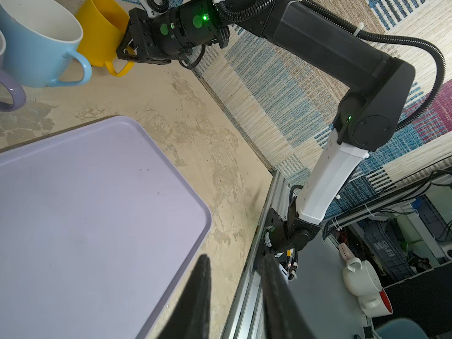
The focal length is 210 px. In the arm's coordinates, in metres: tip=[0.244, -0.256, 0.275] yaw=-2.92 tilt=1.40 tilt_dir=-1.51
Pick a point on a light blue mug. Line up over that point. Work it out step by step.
Light blue mug: pixel (33, 45)
Where the gripper would land: below the image
Error right in the image ≈ -0.209 m
Error up in the image ≈ 0.243 m
Image right, in the arm's axes = (cos(yaw), sin(yaw)) = (cos(-2.92), sin(-2.92)) = (-0.976, -0.220)
Image up, in the arm's axes = (-sin(yaw), cos(yaw)) = (0.220, -0.976)
Move = error right × image right + error up × image up = -0.209 × (-0.976, -0.220) + 0.243 × (0.220, -0.976) = (0.257, -0.191) m
Goal = tip + move = (0.244, -0.256) + (0.257, -0.191) = (0.501, -0.447) m
Length of the move = √(0.257² + (-0.191)²) = 0.320 m
Lined up already (within 0.02 m)? 0.320 ≥ 0.02, so no
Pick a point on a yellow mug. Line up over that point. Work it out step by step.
Yellow mug: pixel (100, 29)
Where the gripper would land: below the image
Error right in the image ≈ -0.182 m
Error up in the image ≈ 0.343 m
Image right, in the arm's axes = (cos(yaw), sin(yaw)) = (cos(-2.92), sin(-2.92)) = (-0.976, -0.220)
Image up, in the arm's axes = (-sin(yaw), cos(yaw)) = (0.220, -0.976)
Move = error right × image right + error up × image up = -0.182 × (-0.976, -0.220) + 0.343 × (0.220, -0.976) = (0.253, -0.295) m
Goal = tip + move = (0.244, -0.256) + (0.253, -0.295) = (0.497, -0.551) m
Length of the move = √(0.253² + (-0.295)²) = 0.389 m
Lined up already (within 0.02 m)? 0.389 ≥ 0.02, so no
